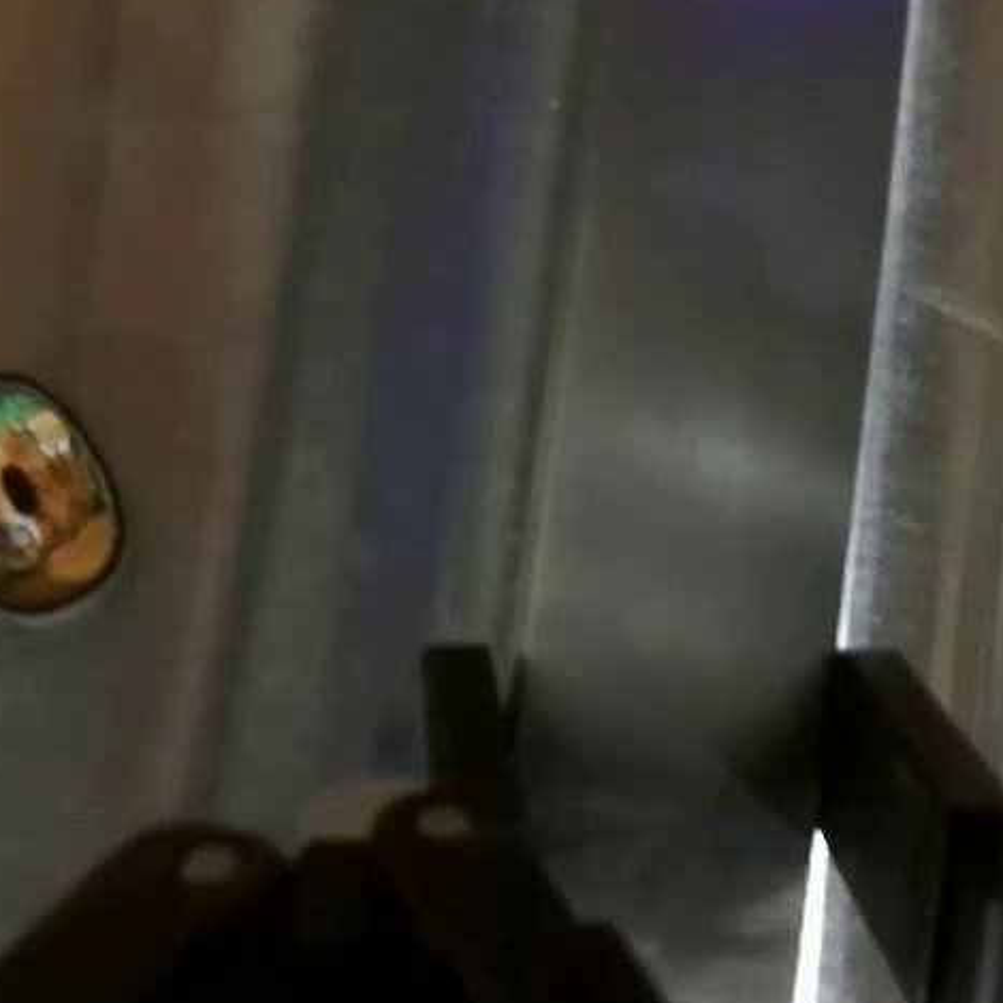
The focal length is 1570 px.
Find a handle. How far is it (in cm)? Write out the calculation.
Location: (726, 284)
Opposite edges: (535, 413), (859, 450)
Size in the image = sqrt((859 - 535)^2 + (450 - 413)^2) = 326 px
Physical size: about 3.7 cm
Distance = focal length * physical size / size in the image = 1570 * 3.7 / 326 = 17.8 cm
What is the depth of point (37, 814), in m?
0.21
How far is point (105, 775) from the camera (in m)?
0.21
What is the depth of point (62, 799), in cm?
20.6
